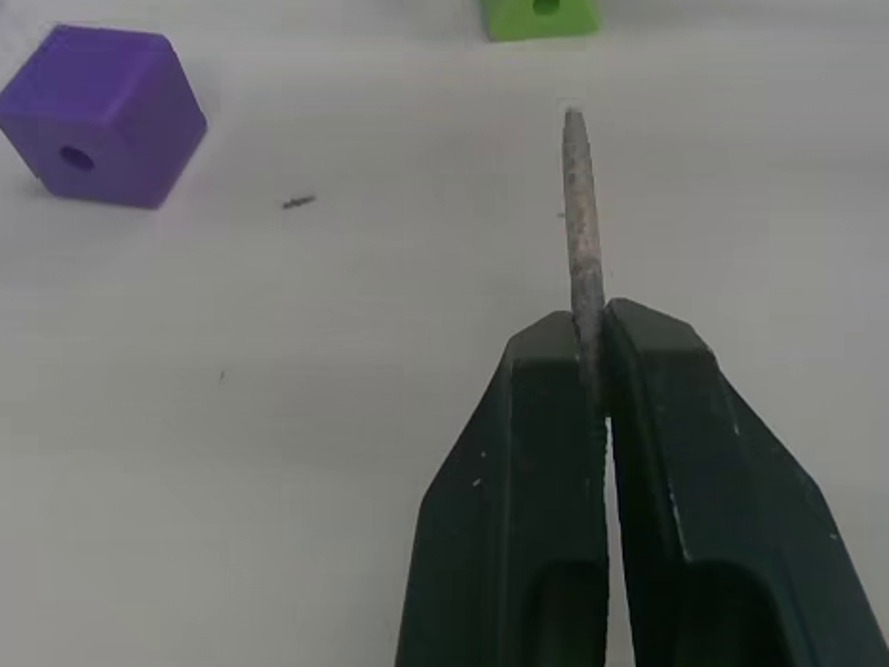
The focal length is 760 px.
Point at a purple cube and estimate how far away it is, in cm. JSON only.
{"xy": [99, 113], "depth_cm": 15.6}
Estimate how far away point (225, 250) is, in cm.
16.6
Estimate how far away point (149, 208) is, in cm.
17.4
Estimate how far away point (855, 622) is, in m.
0.056
